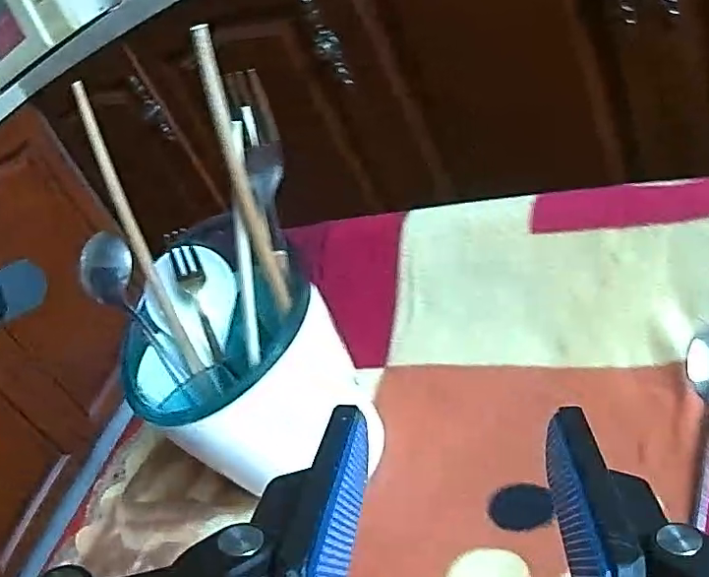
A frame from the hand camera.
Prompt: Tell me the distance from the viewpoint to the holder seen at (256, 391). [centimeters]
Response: Roughly 27.1 cm

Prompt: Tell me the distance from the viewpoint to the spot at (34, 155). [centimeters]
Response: Roughly 117.9 cm

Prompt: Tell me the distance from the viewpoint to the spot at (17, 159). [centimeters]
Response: Roughly 114.6 cm

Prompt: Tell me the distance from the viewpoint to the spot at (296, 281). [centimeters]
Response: Roughly 30.1 cm

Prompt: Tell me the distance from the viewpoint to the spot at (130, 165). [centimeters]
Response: Roughly 117.6 cm

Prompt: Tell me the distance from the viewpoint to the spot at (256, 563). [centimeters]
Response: Roughly 7.9 cm

